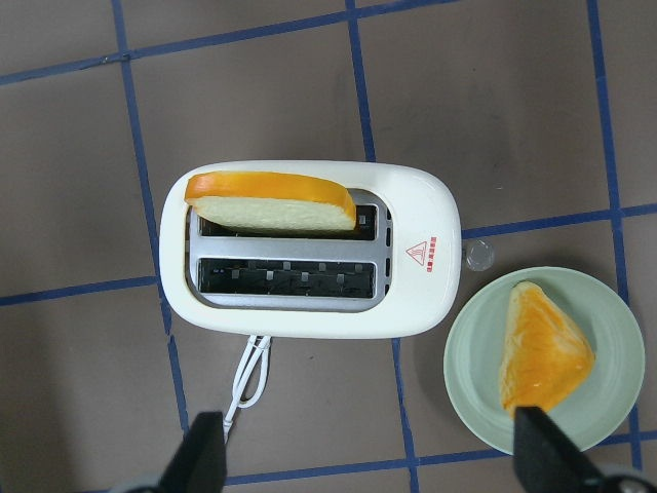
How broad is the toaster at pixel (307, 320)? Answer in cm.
12.8 centimeters
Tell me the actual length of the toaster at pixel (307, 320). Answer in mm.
Probably 218 millimeters.
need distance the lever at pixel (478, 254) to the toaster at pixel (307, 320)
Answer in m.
I get 0.136 meters.
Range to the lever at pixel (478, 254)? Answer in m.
Roughly 0.352 meters from the viewpoint.
